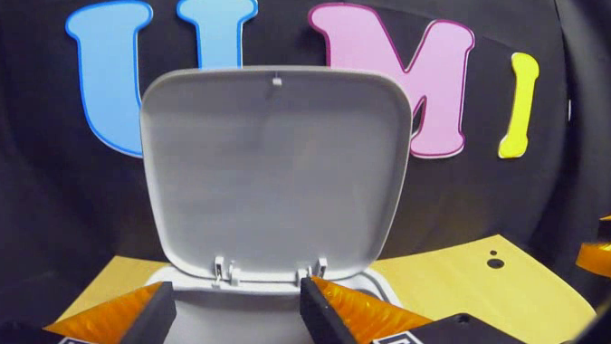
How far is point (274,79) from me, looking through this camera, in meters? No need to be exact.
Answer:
I'd estimate 0.17 m.
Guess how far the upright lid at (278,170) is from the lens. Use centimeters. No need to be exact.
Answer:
I'd estimate 21 cm.
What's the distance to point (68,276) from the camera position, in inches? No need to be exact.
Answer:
Maybe 21 in.
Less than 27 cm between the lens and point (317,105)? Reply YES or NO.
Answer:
YES.
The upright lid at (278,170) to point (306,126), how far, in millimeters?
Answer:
That's roughly 42 mm.
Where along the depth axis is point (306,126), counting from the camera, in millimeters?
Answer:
195 mm, roughly.
